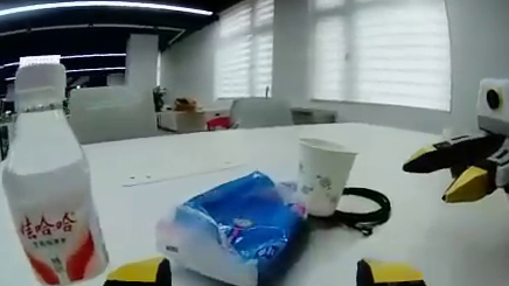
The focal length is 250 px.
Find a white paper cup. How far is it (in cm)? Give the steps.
Location: (327, 161)
Edges: (298, 176), (347, 180)
Size in the image = √((347 − 298)² + (180 − 176)²) = 49 px
Physical size ≈ 5.8 cm
Depth = focal length × physical size ÷ size in the image = 250 × 5.8 ÷ 49 = 29.6 cm
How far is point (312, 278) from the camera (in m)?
0.204
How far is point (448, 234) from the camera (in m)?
0.256
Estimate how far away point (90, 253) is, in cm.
9.6
